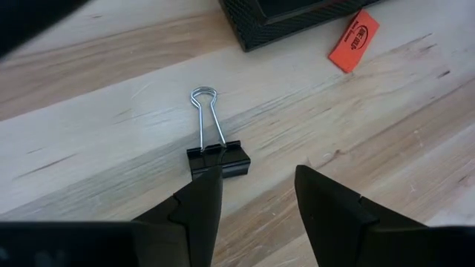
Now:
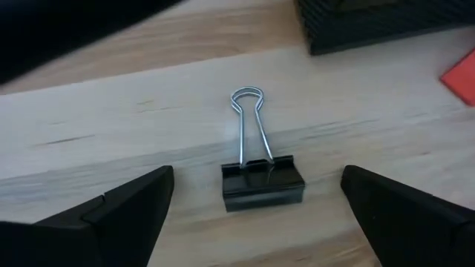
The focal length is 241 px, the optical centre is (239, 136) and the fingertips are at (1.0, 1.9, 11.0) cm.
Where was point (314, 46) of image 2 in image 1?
[247, 45]
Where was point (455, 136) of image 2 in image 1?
[342, 94]
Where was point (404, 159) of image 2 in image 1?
[316, 116]
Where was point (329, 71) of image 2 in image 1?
[260, 62]
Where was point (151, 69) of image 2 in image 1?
[115, 83]
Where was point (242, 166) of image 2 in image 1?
[202, 150]
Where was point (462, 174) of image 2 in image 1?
[349, 118]
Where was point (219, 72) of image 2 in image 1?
[176, 77]
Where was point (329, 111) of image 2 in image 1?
[265, 93]
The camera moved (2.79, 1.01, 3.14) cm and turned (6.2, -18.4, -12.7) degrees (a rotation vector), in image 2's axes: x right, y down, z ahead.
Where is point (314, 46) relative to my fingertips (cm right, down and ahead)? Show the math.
Match in image 1: (247, 45)
Lens distortion: small
Without the rotation = (247, 45) rotated by (-6.2, 18.4, 12.7) degrees = (344, 81)
Parallax in y = 81 - 46 = 35 px
Pixels from centre = 81 - 136 = -55 px
Depth = (focal length · move down - pixels from centre · move ahead) / parallax = (241 · 1.01 - (-55) · 3.14) / 35 = (243.41 - (-172.7)) / 35 = 416.11 / 35 = 11.9 cm
Right of the camera = (x - centre x) · depth / focal length = (314 - 239) · 11.9 / 241 = 3.7 cm
Down from the camera = (y - centre y) · depth / focal length = (46 - 136) · 11.9 / 241 = -4.4 cm
Offset = (right, down, depth) - fingertips = (3.7, -4.4, 11.9) - (1.0, 1.9, 11.0) = (2.7, -6.3, 0.9) cm
Between the fingers? no
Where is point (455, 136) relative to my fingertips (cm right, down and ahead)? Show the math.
Match in image 1: (342, 94)
Lens distortion: small, but there's too little parallax to triangulate reliably
Depth by eye ≈ 11.3 cm
Right of the camera ≈ 10.3 cm
Down from the camera ≈ 0.0 cm
Offset = (right, down, depth) - fingertips = (10.3, 0.0, 11.3) - (1.0, 1.9, 11.0) = (9.3, -1.9, 0.3) cm
Between the fingers? no
